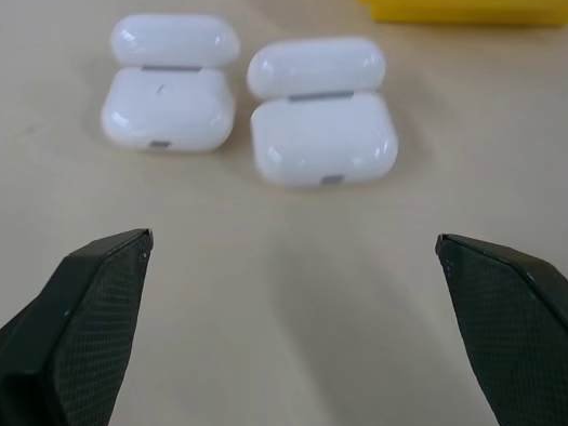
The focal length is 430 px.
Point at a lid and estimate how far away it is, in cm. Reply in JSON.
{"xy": [145, 40], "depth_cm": 16.2}
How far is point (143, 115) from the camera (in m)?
0.155
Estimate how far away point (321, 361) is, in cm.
12.2
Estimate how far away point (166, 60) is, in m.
0.163
